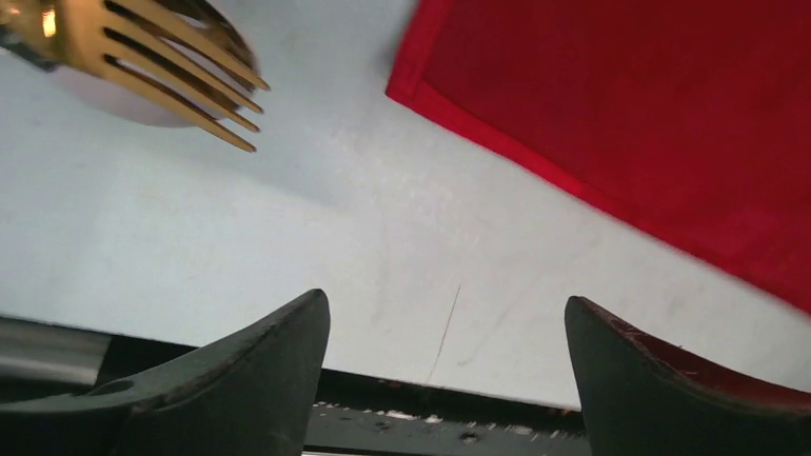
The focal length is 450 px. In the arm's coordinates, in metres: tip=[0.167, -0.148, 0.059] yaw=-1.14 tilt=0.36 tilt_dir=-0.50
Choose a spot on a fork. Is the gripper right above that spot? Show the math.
Fork: at (106, 37)
Going straight down, the gripper lands at: (408, 221)
Gap right in the image ≈ -0.074 m
Gap up in the image ≈ 0.080 m
Image right, in the arm's axes = (cos(yaw), sin(yaw)) = (cos(-1.14), sin(-1.14)) = (0.418, -0.909)
Image up, in the arm's axes = (-sin(yaw), cos(yaw)) = (0.909, 0.418)
Move = gap right * image right + gap up * image up = -0.074 * (0.418, -0.909) + 0.080 * (0.909, 0.418) = (0.042, 0.101) m
Target = tip + move = (0.167, -0.148) + (0.042, 0.101) = (0.209, -0.047) m
Distance to move = sqrt(0.042^2 + 0.101^2) = 0.109 m
Lined up (within 0.02 m)? 0.109 >= 0.02, so no
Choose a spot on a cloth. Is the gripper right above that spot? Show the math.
Cloth: at (696, 111)
Going straight down, the gripper lands at: (408, 221)
Gap right in the image ≈ 0.128 m
Gap up in the image ≈ 0.035 m
Image right, in the arm's axes = (cos(yaw), sin(yaw)) = (cos(-1.14), sin(-1.14)) = (0.418, -0.909)
Image up, in the arm's axes = (-sin(yaw), cos(yaw)) = (0.909, 0.418)
Move = gap right * image right + gap up * image up = 0.128 * (0.418, -0.909) + 0.035 * (0.909, 0.418) = (0.085, -0.102) m
Target = tip + move = (0.167, -0.148) + (0.085, -0.102) = (0.252, -0.250) m
Distance to move = sqrt(0.085^2 + (-0.102)^2) = 0.133 m
Lined up (within 0.02 m)? 0.133 >= 0.02, so no
